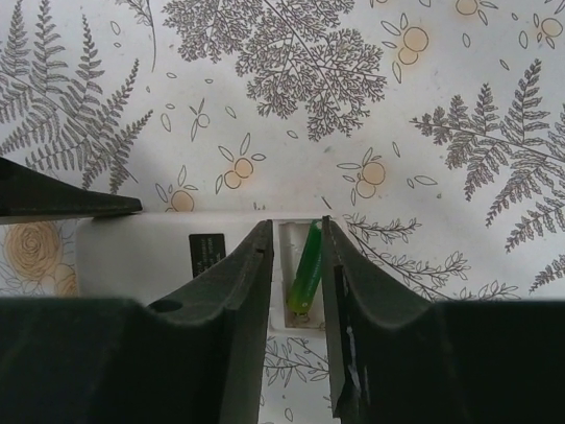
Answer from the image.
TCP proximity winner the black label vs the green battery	the green battery
